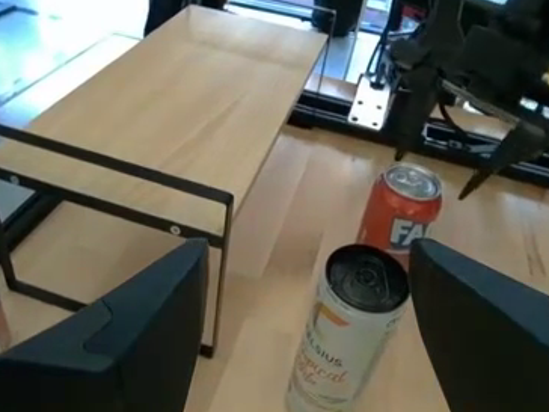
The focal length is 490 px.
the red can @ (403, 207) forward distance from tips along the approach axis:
0.30 m
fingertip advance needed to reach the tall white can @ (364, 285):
0.16 m
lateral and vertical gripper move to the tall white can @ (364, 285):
right by 0.05 m, down by 0.11 m
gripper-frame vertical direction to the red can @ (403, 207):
down
